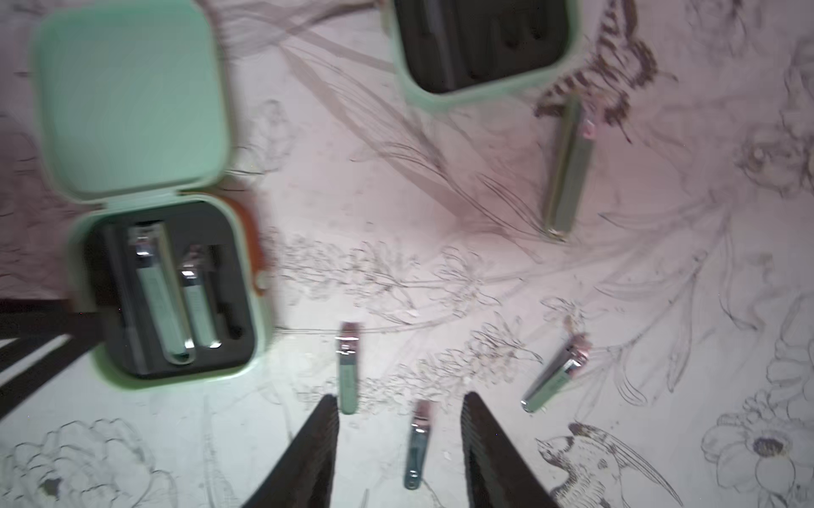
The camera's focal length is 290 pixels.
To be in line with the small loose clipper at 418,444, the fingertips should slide 12 mm right.
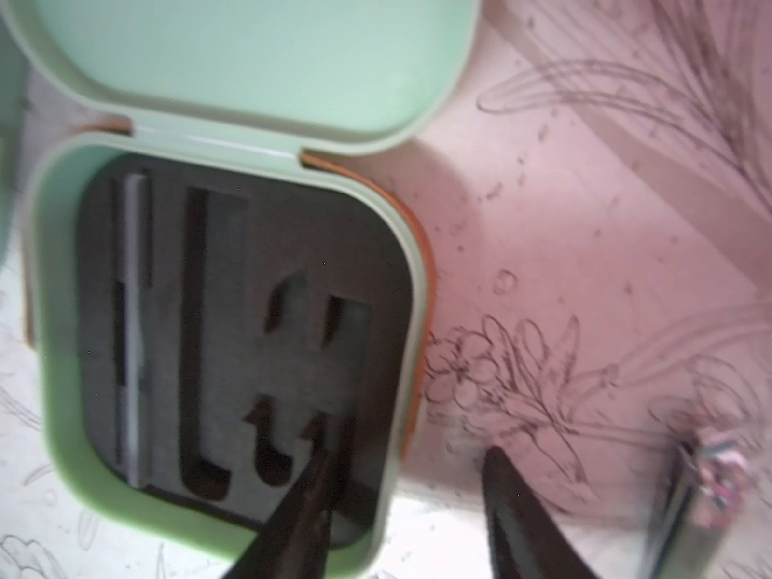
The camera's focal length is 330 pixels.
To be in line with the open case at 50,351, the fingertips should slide 104 mm left.
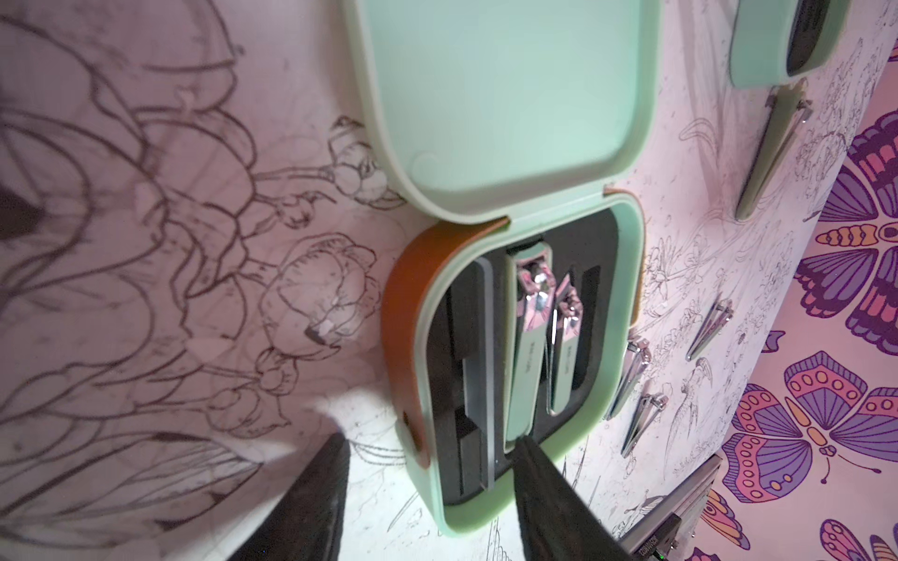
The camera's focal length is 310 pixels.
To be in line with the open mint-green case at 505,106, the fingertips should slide 18 mm right.
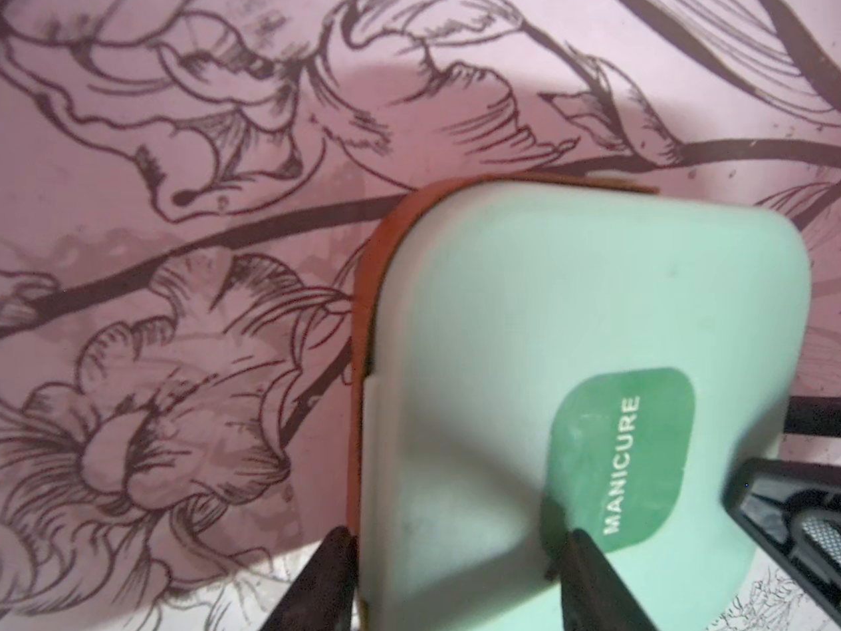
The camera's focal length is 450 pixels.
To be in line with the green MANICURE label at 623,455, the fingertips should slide 34 mm right.
